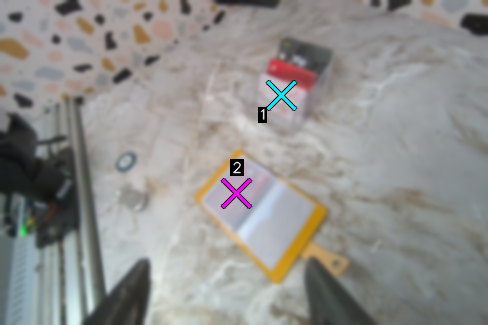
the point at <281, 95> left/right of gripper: Right
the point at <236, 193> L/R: Right
